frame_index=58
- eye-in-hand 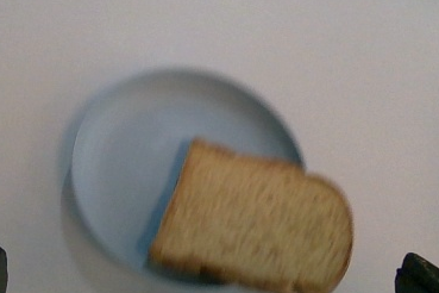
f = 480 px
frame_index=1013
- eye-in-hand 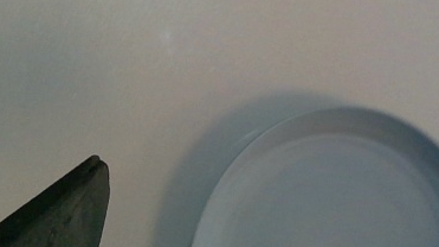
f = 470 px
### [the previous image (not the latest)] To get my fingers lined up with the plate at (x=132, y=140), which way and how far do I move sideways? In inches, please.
1.2 inches to the left.

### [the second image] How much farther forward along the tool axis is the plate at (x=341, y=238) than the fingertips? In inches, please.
5.1 inches.

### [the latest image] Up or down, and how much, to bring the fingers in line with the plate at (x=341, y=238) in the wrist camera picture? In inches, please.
6.5 inches down.

